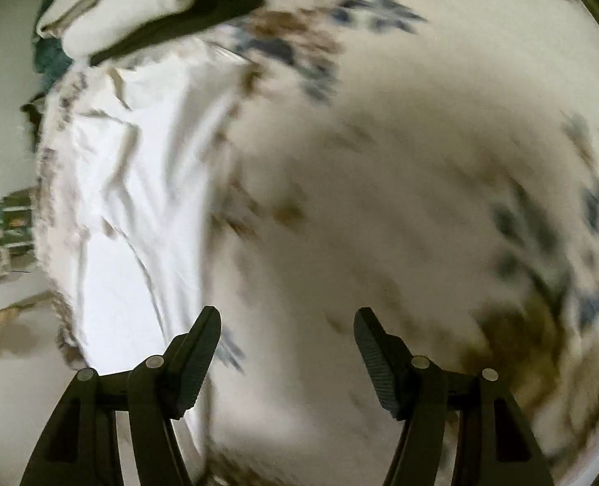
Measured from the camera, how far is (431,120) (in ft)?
0.468

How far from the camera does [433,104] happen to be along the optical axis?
141 mm

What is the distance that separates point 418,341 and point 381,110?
0.163 meters

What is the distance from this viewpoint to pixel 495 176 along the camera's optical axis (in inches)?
5.04

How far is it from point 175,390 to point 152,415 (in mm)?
16

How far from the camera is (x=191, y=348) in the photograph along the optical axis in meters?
0.076

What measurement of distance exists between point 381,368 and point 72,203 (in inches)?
18.53

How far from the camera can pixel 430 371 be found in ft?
0.210

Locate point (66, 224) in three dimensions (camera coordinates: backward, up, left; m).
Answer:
(-0.305, 0.035, 0.407)

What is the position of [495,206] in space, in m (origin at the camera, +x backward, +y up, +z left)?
(-0.130, 0.024, -0.129)

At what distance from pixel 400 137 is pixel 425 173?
0.098ft

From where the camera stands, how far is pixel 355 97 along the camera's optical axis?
0.531 ft

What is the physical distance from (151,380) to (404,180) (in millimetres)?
168

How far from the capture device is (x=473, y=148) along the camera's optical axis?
0.436 ft

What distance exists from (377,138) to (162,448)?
0.188m

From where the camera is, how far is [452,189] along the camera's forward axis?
142 millimetres

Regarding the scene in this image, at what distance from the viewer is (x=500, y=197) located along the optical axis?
0.127 metres

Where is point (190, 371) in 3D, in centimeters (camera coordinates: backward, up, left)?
(-7.0, -4.2, 3.5)
